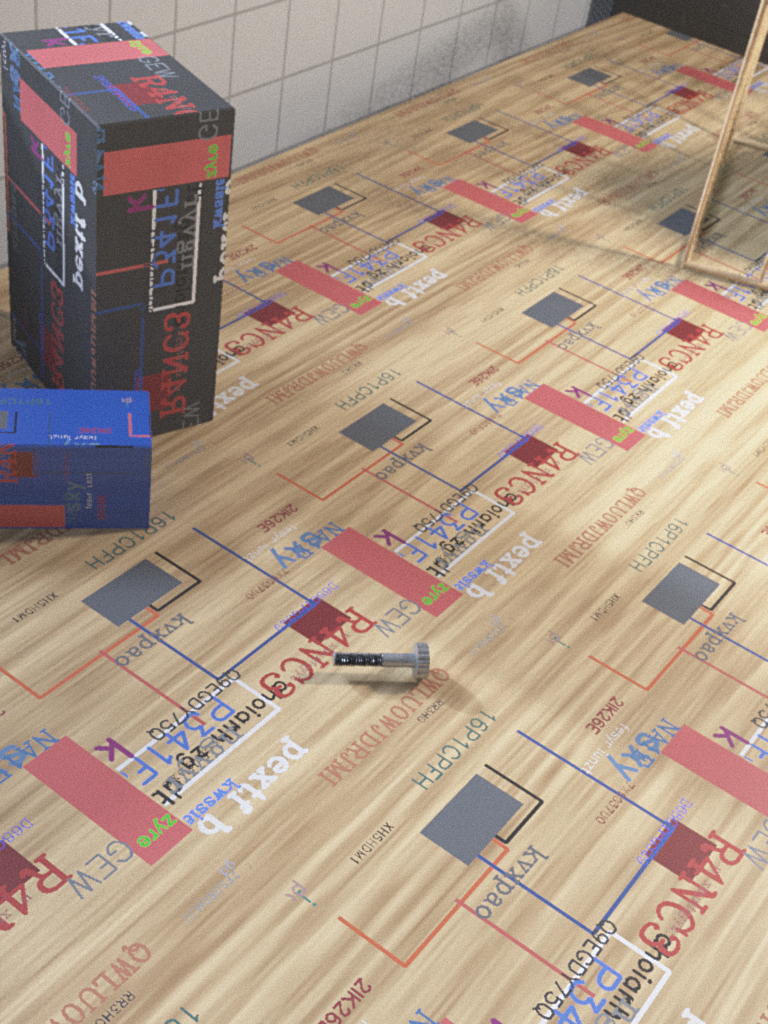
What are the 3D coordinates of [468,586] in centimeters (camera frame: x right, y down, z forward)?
(3.7, 3.2, 59.8)

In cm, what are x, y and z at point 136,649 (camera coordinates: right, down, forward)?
(-9.7, 5.4, 54.2)

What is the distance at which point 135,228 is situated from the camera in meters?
0.57

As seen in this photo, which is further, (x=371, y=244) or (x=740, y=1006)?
(x=371, y=244)

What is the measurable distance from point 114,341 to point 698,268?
0.41 m

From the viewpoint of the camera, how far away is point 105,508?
587mm

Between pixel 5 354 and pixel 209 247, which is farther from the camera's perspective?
pixel 5 354

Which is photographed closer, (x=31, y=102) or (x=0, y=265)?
(x=31, y=102)

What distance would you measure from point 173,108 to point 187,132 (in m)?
0.01

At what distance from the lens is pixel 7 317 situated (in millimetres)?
713

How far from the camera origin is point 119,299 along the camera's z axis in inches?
23.30

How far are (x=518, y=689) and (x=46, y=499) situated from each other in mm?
212

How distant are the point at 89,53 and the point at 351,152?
0.35 m

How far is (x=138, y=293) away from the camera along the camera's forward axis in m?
0.60

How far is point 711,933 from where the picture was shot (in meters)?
0.47

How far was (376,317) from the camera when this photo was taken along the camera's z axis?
763 mm

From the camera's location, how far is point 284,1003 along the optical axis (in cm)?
43.2
